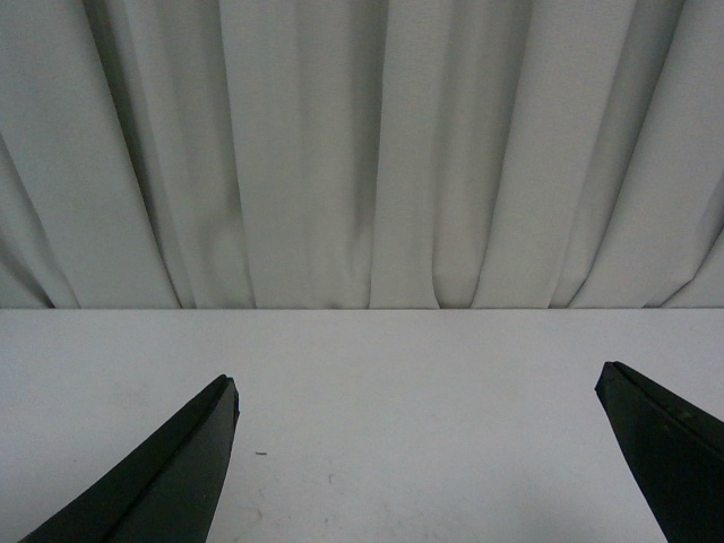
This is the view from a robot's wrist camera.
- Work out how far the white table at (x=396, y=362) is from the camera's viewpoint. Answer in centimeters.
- 49.1 cm, roughly.
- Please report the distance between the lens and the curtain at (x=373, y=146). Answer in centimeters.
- The depth is 44.2 cm.
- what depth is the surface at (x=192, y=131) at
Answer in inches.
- It's about 17.0 in away.
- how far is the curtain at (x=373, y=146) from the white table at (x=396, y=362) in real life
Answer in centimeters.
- 22.8 cm or so.
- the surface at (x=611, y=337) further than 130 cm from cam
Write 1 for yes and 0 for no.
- 0
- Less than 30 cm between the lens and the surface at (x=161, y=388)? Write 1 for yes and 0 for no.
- 0
